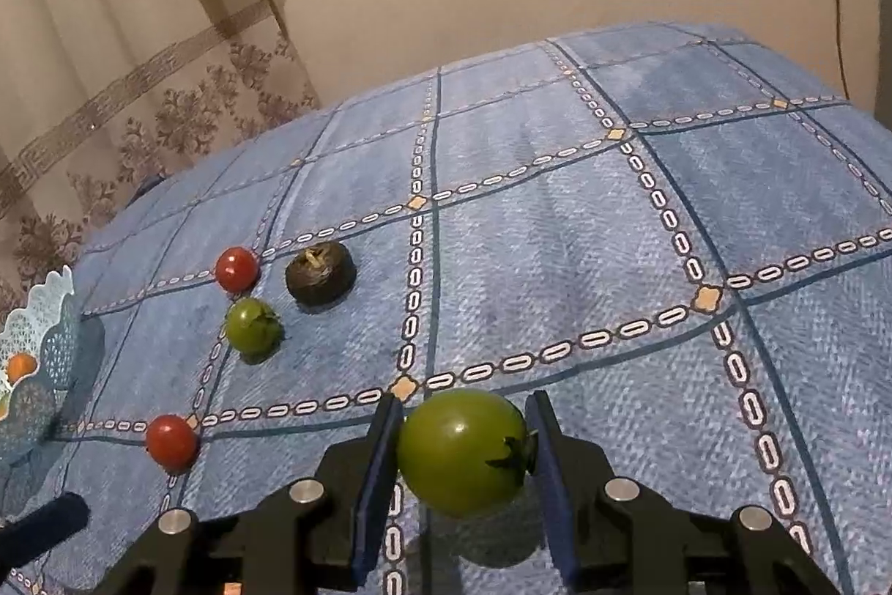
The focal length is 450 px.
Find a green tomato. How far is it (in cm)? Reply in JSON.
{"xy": [461, 446], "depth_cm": 9.9}
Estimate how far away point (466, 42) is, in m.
0.967
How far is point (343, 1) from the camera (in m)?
0.892
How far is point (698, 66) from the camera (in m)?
0.280
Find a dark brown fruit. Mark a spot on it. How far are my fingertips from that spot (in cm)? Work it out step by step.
Where the fingertips would meet: pixel (468, 415), depth ≈ 12.9 cm
Dark brown fruit: pixel (323, 271), depth ≈ 22.0 cm
Ahead = object depth − fingertip depth = 22.0 − 12.9 = 9.1 cm
Right of the fingertips ≈ -7.2 cm
Down from the fingertips ≈ -4.6 cm
Distance = √(ahead² + right² + down²) = √(9.1² + (-7.2)² + (-4.6)²) = 12.5 cm
